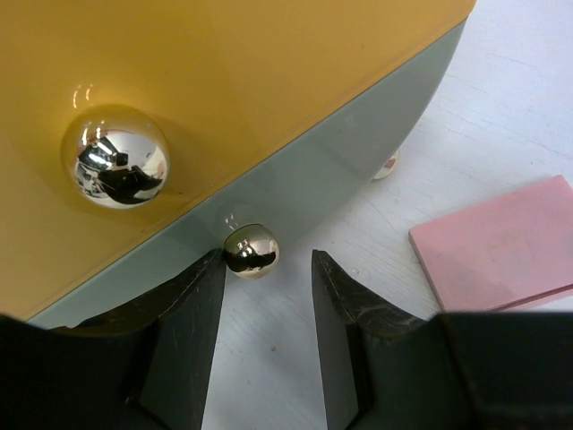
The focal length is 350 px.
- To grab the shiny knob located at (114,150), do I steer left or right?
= left
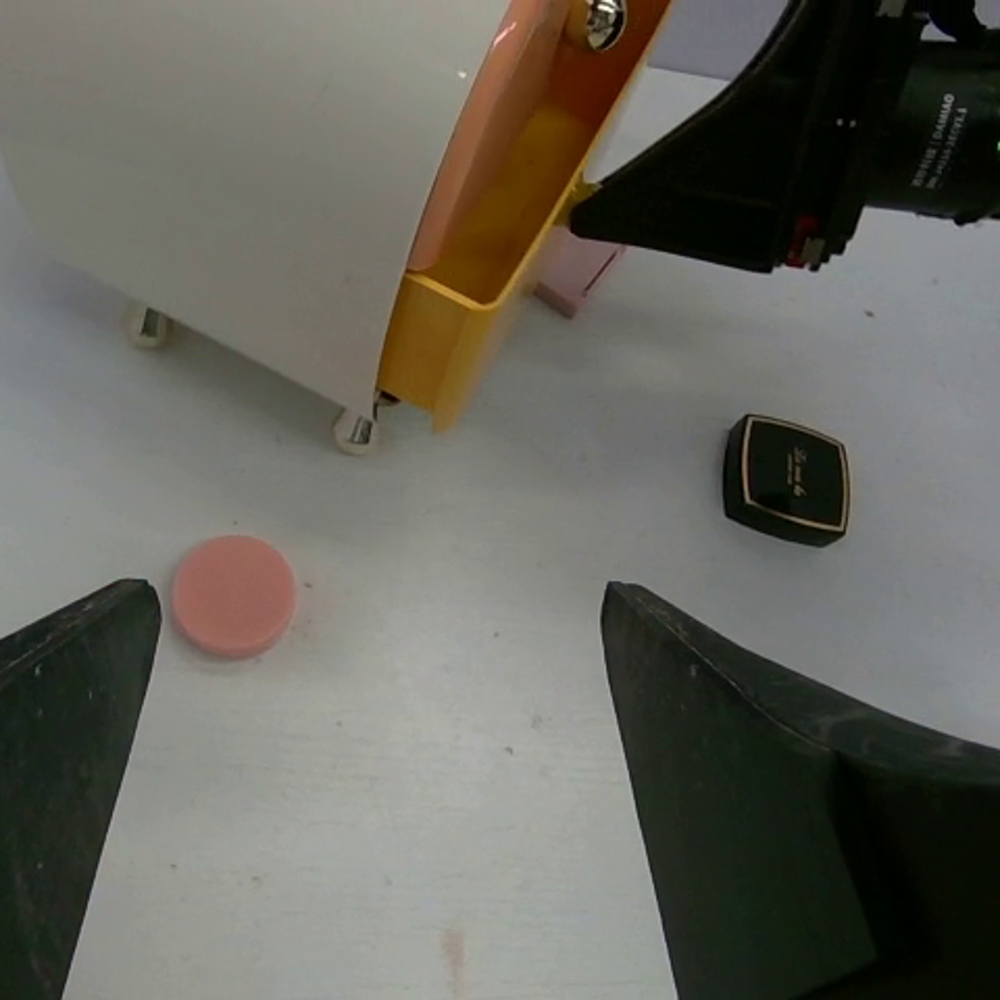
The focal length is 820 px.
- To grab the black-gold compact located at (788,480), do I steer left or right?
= right
